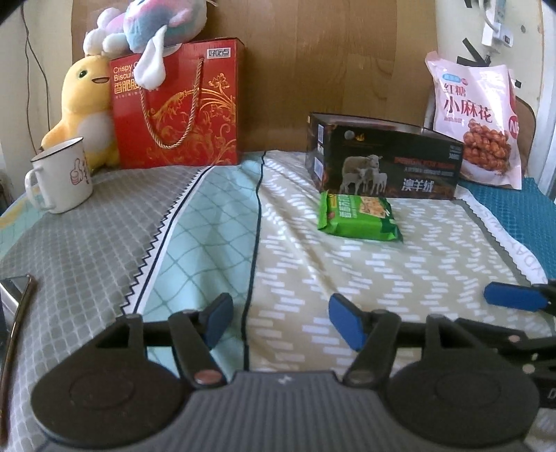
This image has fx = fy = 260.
Taking the snack packet at x=360, y=217 as the closer one, how much farther is the plush toy at x=83, y=104?
Answer:
0.051 meters
Please report the distance between the lens and the snack bag at x=476, y=118.
Answer:
0.317 meters
Camera-wise, the cloth at x=313, y=264 or the gift box at x=177, y=104, which is closer?
Answer:
The cloth
Please give distance of the snack packet at x=360, y=217 from pixel x=376, y=341.
Answer:
0.160 meters
Let me know the depth of pixel x=253, y=256.
Answer:
0.201 meters
